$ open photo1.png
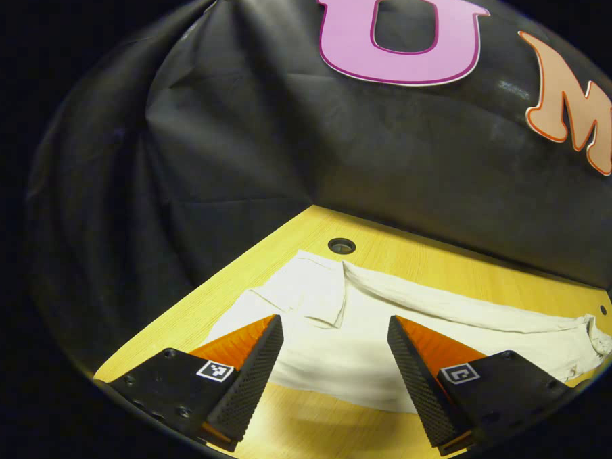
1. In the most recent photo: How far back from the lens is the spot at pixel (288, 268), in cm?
around 31.9 cm
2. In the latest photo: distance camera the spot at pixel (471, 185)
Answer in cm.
around 27.0 cm
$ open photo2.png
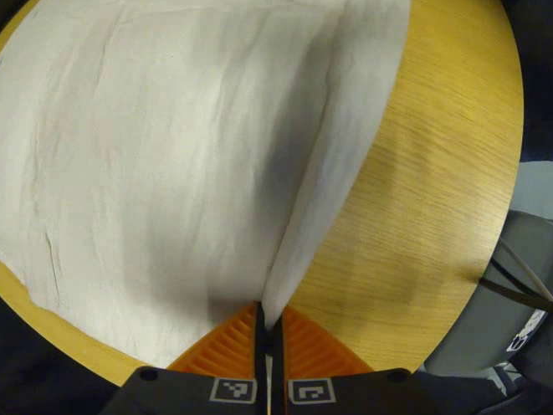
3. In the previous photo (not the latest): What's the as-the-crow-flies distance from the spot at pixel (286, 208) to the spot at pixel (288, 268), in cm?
around 20.8 cm
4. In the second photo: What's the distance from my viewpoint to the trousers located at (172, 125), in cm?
around 12.1 cm
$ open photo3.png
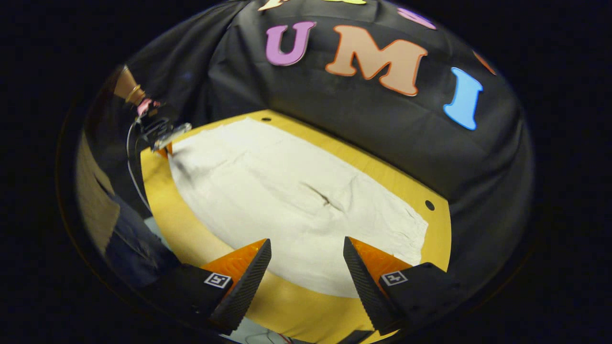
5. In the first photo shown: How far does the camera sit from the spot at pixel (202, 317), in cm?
around 23.5 cm
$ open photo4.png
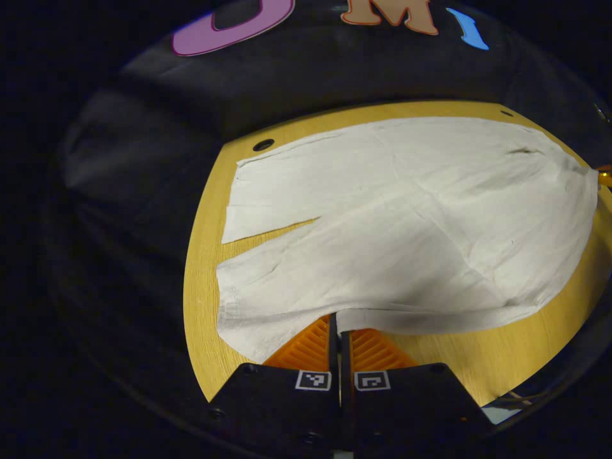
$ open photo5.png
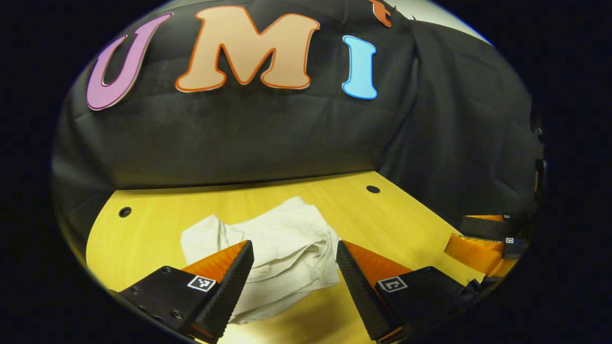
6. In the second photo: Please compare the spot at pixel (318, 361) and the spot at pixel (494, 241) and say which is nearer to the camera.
the spot at pixel (318, 361)
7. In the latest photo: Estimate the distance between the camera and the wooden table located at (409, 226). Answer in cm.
around 38.6 cm
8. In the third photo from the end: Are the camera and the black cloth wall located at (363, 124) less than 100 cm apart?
yes
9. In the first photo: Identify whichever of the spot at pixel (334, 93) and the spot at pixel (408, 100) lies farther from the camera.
the spot at pixel (334, 93)
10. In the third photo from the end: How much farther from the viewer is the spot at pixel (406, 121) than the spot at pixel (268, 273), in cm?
around 21.1 cm
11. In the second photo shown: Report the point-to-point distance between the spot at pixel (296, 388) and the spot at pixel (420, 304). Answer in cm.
around 10.0 cm
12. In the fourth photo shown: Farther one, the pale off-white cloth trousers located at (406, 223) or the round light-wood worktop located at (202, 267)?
the round light-wood worktop
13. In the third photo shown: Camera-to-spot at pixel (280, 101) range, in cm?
around 64.2 cm
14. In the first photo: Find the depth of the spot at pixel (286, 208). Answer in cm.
around 48.8 cm
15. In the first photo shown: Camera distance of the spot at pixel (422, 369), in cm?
around 6.9 cm
